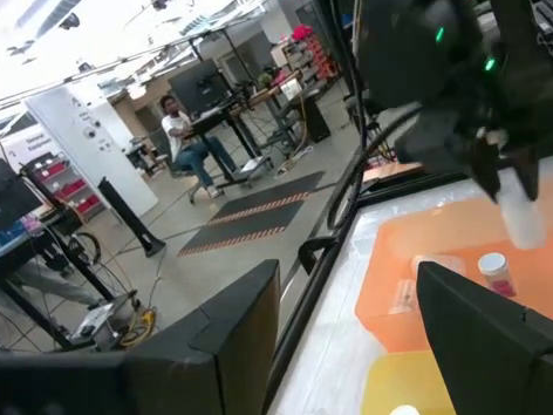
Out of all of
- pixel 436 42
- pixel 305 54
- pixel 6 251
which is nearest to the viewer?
pixel 436 42

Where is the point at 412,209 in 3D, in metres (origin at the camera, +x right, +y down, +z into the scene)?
(0.237, 0.003, 0.638)

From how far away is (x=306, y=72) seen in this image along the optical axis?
470.8 cm

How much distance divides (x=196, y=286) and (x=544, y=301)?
2829mm

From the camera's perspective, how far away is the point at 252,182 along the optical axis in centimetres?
461.8

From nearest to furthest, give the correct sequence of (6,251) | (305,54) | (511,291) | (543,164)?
(511,291)
(543,164)
(6,251)
(305,54)

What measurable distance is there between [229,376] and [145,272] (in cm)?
407.8

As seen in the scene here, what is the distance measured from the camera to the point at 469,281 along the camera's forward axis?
0.085 m

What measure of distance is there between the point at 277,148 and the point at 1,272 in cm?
308.4

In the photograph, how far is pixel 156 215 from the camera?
207.88 inches

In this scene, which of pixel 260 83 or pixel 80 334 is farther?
pixel 260 83

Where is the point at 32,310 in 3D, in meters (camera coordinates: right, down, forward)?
(-1.799, 0.762, 2.989)

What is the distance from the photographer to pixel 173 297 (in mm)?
3057

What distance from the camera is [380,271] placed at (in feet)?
1.531

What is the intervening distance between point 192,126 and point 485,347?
4.386 m

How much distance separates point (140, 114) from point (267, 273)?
19.478ft

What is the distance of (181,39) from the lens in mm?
5138

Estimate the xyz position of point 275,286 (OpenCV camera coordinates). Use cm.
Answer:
(0.0, 1.9, 9.3)

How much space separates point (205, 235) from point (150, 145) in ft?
7.638

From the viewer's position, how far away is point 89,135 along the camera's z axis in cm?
468.4

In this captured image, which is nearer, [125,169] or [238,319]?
[238,319]

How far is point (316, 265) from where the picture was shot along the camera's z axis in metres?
0.633

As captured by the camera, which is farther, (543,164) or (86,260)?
(86,260)
